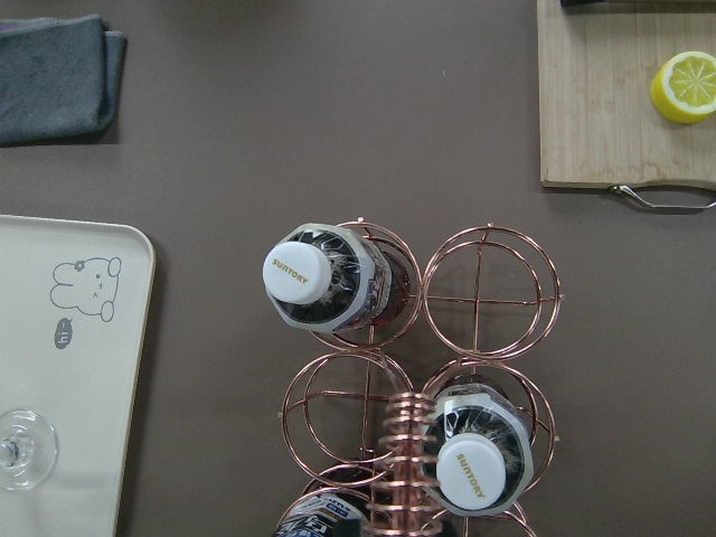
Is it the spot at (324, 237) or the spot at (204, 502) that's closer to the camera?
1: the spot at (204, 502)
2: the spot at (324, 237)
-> 2
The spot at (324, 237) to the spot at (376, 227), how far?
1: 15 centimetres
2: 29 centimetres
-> 1
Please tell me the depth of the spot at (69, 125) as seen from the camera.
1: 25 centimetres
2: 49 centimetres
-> 2
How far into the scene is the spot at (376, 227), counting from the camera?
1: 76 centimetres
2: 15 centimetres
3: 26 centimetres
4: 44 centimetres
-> 4
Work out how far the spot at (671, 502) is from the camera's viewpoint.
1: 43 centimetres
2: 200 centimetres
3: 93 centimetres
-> 1
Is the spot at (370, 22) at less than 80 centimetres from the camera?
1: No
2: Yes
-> 2
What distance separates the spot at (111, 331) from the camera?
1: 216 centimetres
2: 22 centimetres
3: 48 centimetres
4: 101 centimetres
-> 3
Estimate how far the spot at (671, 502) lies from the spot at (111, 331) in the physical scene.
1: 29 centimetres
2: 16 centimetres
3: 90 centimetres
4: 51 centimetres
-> 4
